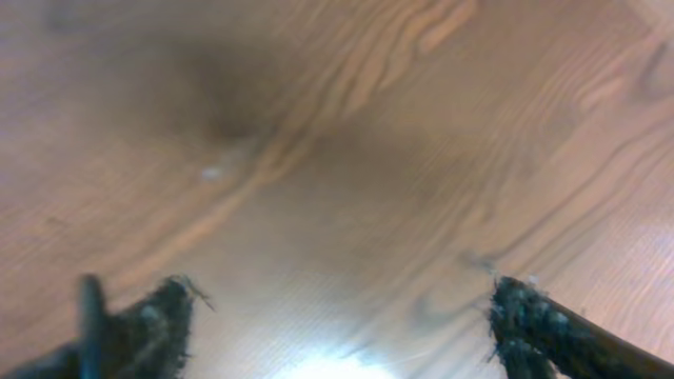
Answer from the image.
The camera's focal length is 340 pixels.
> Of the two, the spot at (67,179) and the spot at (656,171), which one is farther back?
the spot at (656,171)
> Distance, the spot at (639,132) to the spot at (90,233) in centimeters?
approximately 59.7 cm
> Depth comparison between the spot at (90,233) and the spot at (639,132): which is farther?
the spot at (639,132)
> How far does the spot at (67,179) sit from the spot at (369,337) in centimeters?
approximately 31.7 cm
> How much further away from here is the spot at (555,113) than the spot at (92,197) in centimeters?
approximately 7.5 cm
